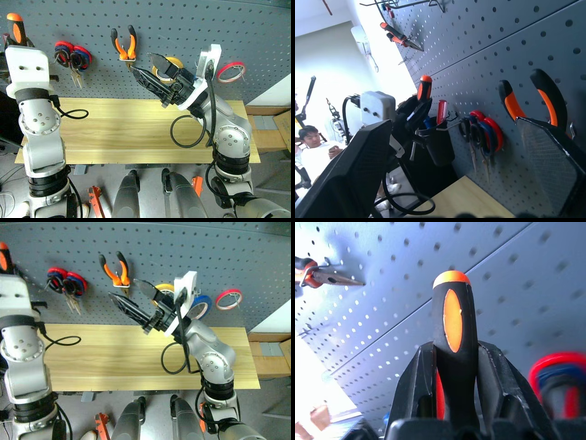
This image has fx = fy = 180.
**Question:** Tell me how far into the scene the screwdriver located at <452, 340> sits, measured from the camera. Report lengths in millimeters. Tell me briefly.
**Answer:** Approximately 88 millimetres.

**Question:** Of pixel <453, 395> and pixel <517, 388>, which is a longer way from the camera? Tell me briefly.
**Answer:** Pixel <453, 395> is the farther one.

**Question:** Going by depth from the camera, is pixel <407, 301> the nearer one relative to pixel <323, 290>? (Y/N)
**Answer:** Y

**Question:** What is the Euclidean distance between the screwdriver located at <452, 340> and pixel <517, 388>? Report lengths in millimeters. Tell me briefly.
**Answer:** Best guess: 36 millimetres.

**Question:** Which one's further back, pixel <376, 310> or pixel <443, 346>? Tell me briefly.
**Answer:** Pixel <376, 310> sits farther back.

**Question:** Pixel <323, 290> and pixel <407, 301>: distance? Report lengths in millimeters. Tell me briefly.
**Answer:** About 164 millimetres, straight-line.

